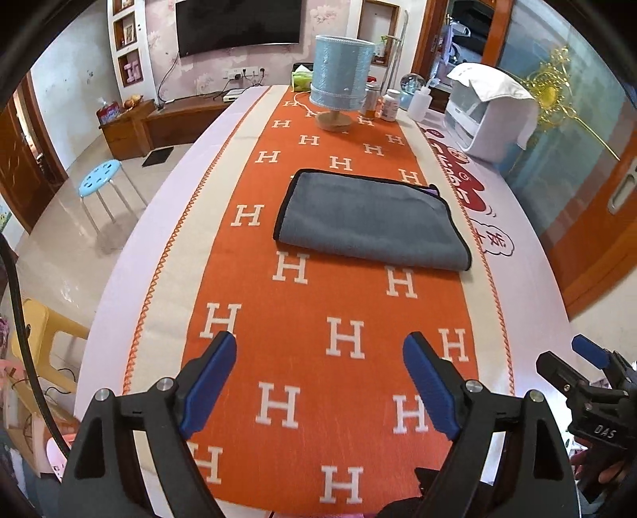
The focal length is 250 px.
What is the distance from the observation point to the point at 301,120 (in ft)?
1.887

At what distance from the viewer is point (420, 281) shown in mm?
327

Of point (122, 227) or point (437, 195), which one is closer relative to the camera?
point (437, 195)

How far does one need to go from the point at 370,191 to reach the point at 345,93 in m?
0.262

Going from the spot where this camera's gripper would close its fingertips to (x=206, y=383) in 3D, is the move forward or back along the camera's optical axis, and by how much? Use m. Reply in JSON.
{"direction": "back", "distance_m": 0.055}

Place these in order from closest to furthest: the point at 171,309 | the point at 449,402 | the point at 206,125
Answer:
the point at 449,402 < the point at 171,309 < the point at 206,125

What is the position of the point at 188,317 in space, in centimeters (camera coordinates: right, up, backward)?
(-16.1, -5.9, -27.1)

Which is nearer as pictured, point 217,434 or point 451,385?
point 451,385

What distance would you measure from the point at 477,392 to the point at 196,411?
95mm

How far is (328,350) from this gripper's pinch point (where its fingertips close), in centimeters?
14.8

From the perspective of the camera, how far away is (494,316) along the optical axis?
11.95 inches

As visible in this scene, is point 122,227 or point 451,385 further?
point 122,227

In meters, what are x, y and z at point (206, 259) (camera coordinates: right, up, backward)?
(-0.155, 0.015, -0.320)

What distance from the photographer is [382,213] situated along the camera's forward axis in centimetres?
37.5

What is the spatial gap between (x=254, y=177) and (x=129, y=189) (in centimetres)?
180.8

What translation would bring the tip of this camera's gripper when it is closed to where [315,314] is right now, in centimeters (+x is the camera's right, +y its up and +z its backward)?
(-0.1, -1.8, -16.0)

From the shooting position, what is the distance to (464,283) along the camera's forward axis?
0.331 m

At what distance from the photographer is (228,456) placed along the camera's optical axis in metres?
0.190

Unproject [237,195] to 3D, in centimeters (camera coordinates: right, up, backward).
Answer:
(-13.7, 12.7, -39.2)

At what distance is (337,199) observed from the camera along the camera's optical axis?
38.6cm

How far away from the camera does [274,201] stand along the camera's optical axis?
1.279 ft

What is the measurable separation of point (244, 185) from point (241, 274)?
187 mm

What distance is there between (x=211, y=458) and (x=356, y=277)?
288mm

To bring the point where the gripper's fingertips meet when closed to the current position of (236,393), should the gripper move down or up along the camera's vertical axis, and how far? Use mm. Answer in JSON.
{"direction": "down", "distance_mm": 99}

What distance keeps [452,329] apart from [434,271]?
9.2 centimetres

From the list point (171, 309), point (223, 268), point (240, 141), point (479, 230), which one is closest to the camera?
point (171, 309)

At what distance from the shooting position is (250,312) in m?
0.285
